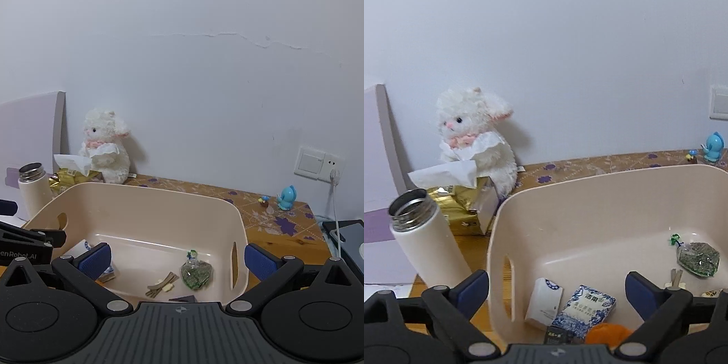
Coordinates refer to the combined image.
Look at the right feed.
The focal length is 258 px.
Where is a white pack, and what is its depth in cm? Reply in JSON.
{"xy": [544, 303], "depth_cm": 28.5}
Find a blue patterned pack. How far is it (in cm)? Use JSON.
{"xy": [585, 310], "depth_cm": 26.8}
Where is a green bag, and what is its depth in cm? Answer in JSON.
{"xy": [699, 259], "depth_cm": 29.9}
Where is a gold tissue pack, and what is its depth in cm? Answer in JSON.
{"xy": [461, 201], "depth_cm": 41.2}
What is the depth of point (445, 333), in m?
0.067
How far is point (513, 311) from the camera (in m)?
0.237
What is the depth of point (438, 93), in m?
0.487
